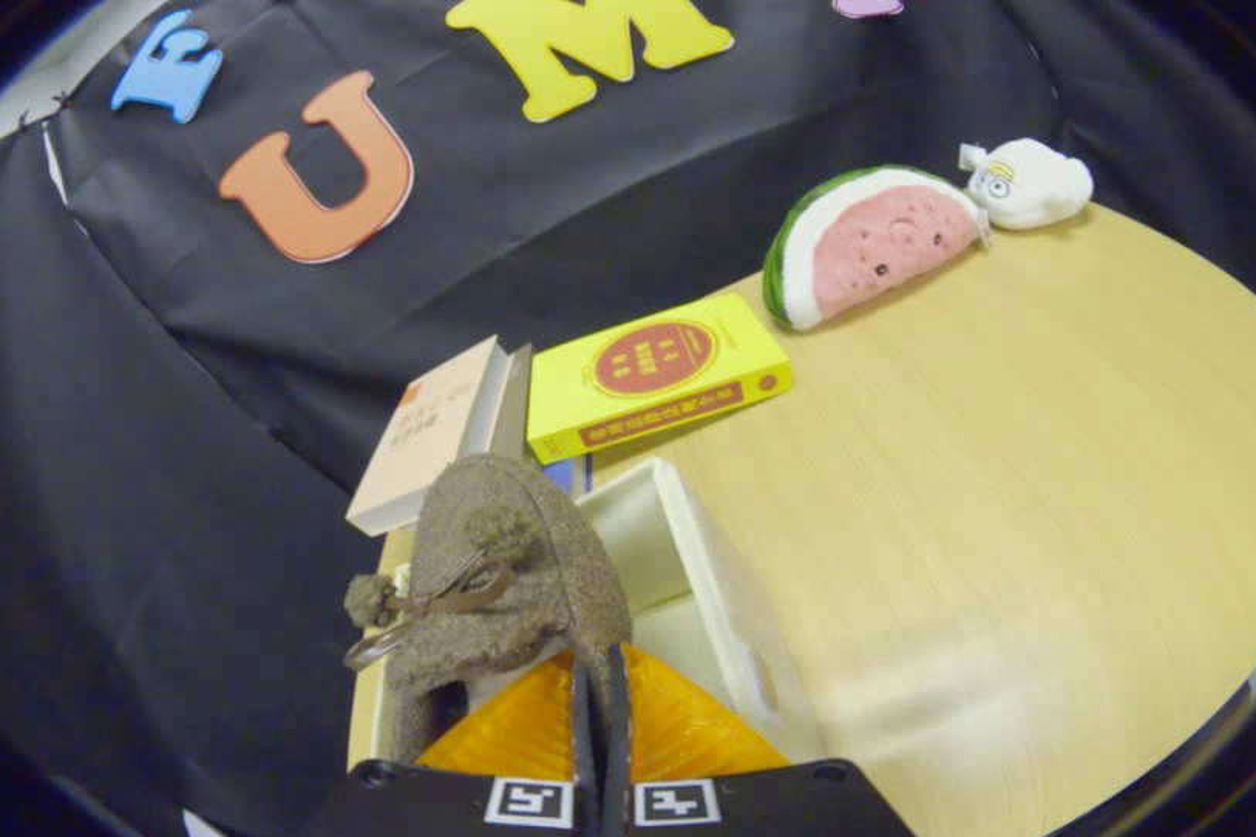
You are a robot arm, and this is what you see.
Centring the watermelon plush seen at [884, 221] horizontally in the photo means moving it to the left.
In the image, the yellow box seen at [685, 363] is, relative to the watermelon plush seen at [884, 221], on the left.
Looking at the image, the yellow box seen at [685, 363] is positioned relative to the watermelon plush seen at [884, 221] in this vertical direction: down.
